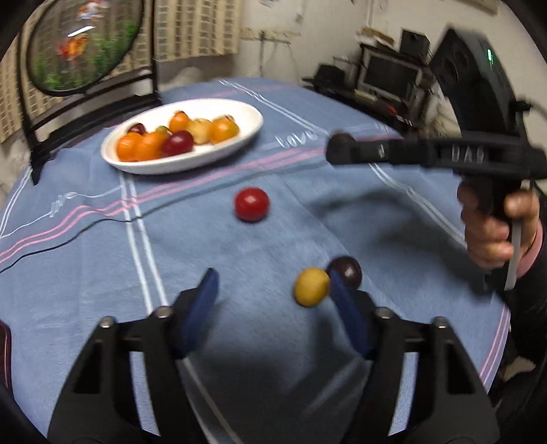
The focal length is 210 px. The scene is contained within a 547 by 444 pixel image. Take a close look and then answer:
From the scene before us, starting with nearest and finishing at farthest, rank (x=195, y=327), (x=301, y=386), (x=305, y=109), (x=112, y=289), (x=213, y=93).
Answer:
1. (x=195, y=327)
2. (x=301, y=386)
3. (x=112, y=289)
4. (x=305, y=109)
5. (x=213, y=93)

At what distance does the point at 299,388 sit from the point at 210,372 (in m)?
0.056

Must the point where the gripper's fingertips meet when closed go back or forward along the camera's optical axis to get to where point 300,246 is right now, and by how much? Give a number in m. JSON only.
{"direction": "forward", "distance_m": 0.048}

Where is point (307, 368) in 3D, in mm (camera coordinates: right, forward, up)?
(22, 107, -96)

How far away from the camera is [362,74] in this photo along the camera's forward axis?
1.220 m

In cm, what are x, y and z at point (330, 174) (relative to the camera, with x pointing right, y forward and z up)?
(7.1, 25.5, 5.3)

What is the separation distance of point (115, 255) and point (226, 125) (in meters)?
0.202

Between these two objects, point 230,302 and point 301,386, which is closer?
point 301,386

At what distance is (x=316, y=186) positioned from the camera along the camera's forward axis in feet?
0.766

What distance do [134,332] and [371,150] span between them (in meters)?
0.157

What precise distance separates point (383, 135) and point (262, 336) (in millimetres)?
417

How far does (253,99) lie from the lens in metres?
0.435

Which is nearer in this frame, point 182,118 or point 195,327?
point 195,327

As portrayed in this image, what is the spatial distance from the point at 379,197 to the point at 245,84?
0.513 m

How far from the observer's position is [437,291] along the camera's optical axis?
0.147 meters

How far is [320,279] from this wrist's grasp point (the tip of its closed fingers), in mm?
32

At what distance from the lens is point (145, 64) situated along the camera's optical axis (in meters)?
0.675

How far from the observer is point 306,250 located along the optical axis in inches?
6.96

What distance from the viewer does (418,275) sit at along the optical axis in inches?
6.34

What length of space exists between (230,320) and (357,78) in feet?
5.733

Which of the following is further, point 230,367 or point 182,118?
point 182,118

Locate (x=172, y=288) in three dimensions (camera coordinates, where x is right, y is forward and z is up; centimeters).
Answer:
(-7.7, 14.0, -5.4)

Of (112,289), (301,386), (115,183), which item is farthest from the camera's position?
(115,183)

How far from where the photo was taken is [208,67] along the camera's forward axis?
0.893 m

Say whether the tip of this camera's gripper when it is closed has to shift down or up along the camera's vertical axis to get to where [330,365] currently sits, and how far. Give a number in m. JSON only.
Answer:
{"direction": "down", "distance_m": 0.063}

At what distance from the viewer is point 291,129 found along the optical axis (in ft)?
1.099

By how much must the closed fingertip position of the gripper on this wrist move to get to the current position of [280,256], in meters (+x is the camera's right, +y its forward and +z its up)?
(0.006, 0.040, 0.002)
